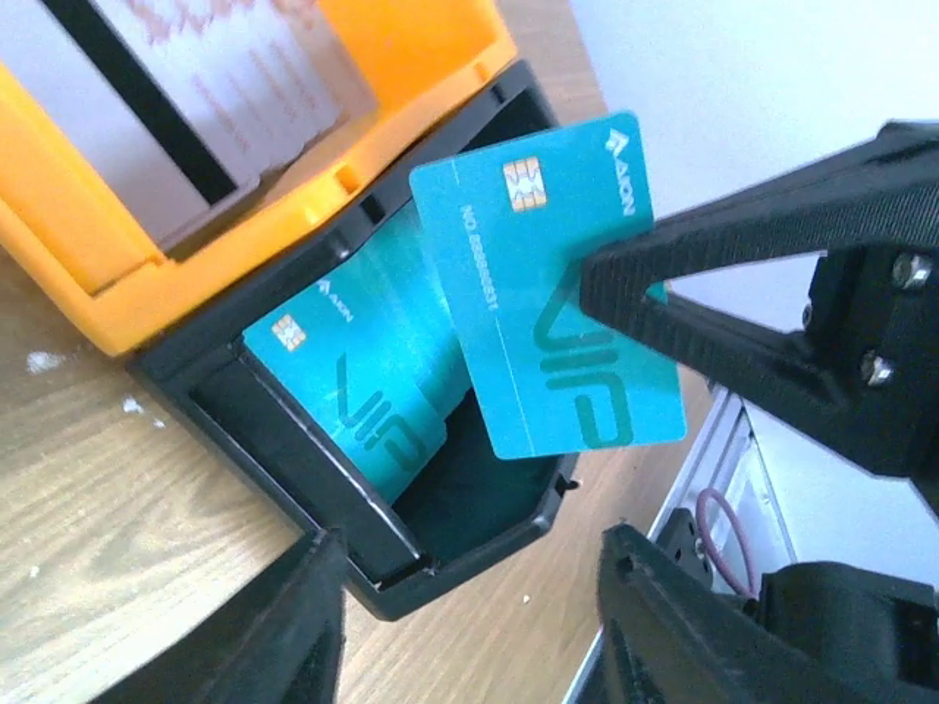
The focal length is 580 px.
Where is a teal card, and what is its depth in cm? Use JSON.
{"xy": [514, 211], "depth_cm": 13.5}
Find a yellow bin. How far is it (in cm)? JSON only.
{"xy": [426, 55], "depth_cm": 23.6}
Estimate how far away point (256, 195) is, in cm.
20.0
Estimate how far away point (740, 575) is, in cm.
49.8
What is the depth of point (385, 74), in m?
0.25
